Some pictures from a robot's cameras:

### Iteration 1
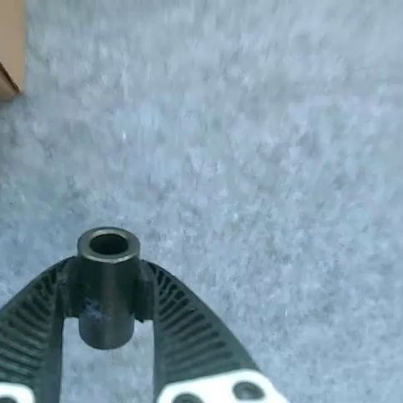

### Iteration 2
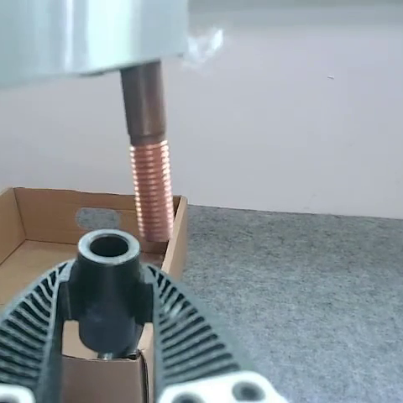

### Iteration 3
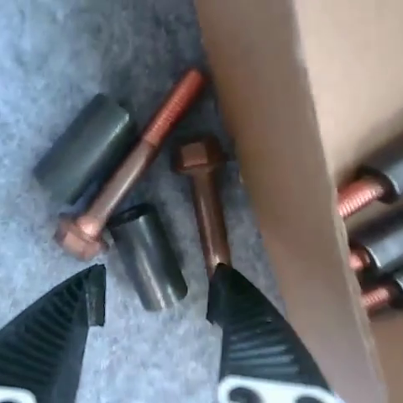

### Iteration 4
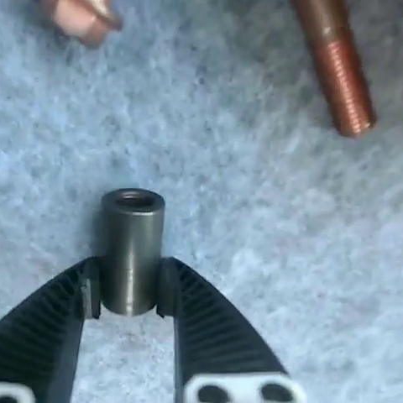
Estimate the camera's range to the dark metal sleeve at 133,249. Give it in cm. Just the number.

10.2

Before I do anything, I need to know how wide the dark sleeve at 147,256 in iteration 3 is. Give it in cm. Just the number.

1.8

